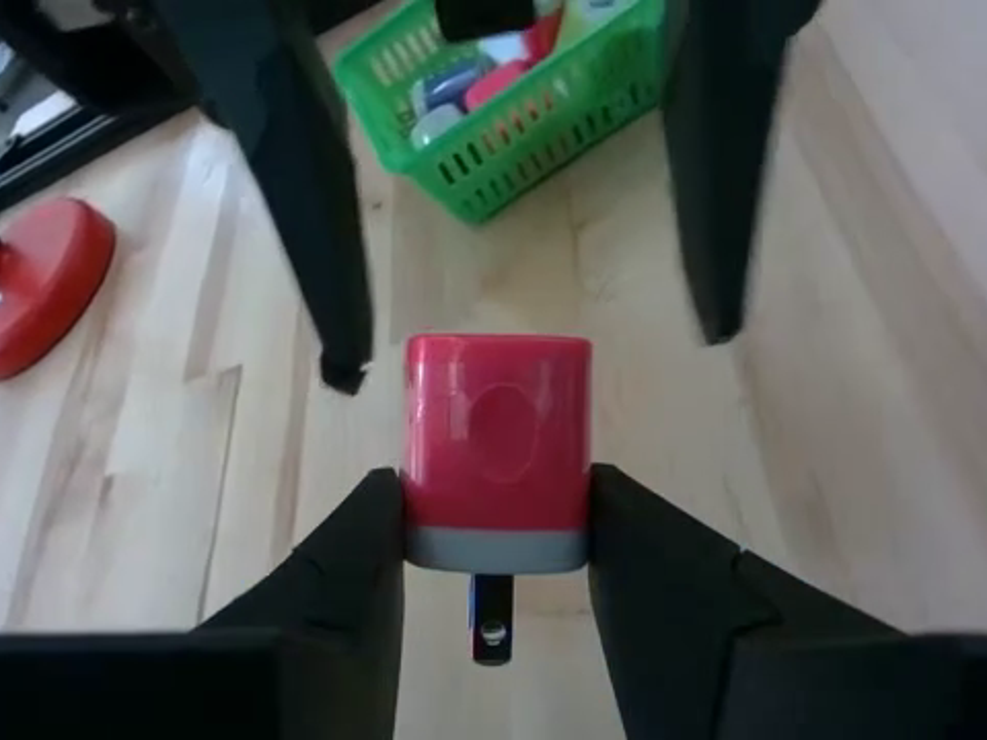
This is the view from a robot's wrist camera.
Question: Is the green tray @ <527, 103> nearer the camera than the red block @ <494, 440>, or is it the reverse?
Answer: the red block

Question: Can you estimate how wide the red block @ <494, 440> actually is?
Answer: roughly 2.6 cm

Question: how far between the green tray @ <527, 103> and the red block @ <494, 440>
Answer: roughly 21.0 cm

